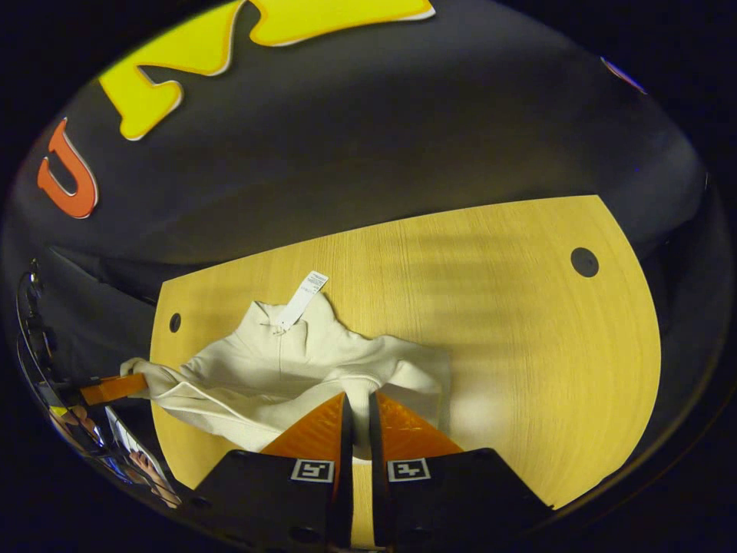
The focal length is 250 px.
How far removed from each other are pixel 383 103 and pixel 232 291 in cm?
46.2

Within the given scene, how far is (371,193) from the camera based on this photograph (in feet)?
1.122

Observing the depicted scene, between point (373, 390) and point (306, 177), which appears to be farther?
point (306, 177)

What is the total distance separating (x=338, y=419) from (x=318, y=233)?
38.9cm

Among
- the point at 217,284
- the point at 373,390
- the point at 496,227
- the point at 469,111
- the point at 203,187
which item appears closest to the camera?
the point at 373,390

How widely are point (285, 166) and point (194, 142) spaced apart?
0.426ft

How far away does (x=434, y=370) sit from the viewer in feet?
0.901

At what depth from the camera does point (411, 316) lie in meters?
0.334

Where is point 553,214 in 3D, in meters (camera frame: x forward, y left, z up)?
(0.340, -0.334, 0.129)

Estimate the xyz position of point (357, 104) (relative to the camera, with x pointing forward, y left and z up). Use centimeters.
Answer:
(19.0, 1.0, 19.7)

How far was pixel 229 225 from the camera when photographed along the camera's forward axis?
38.1 cm

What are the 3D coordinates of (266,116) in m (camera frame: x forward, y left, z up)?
(0.189, 0.105, 0.192)

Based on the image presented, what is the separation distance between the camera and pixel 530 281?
1.000 feet

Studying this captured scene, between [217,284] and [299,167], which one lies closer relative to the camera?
[299,167]

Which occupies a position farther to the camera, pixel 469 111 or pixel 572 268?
pixel 572 268

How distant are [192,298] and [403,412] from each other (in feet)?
1.951

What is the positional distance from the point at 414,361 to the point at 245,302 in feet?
1.095

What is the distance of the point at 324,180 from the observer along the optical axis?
1.008 ft

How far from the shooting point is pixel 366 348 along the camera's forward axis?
31.0 centimetres

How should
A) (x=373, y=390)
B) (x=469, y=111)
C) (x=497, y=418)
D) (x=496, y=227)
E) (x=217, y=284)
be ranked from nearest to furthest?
(x=373, y=390), (x=469, y=111), (x=497, y=418), (x=496, y=227), (x=217, y=284)

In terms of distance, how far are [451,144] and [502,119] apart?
0.079 m

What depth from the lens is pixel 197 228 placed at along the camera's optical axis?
0.374 metres

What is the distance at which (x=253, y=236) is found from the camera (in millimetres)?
425
